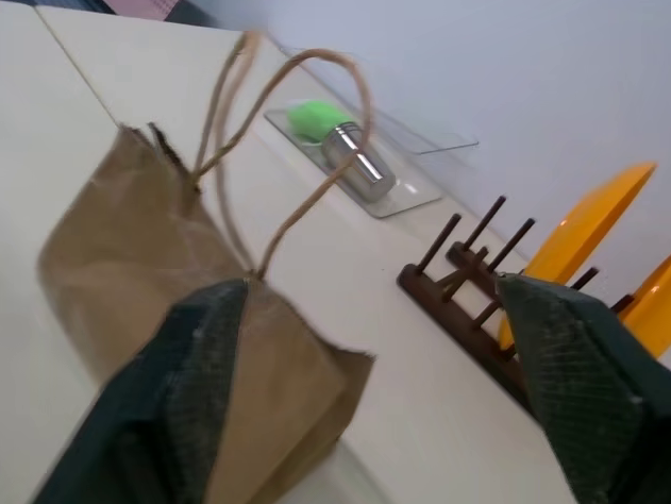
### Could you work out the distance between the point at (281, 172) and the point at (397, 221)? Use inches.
6.0 inches

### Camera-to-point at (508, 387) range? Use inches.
14.6 inches

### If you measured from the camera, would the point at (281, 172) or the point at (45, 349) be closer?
The point at (45, 349)

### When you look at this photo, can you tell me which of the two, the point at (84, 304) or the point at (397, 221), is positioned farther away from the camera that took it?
The point at (397, 221)

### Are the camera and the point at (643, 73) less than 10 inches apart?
No

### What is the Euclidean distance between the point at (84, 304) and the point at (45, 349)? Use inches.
2.0 inches

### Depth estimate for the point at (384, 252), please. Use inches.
18.0 inches

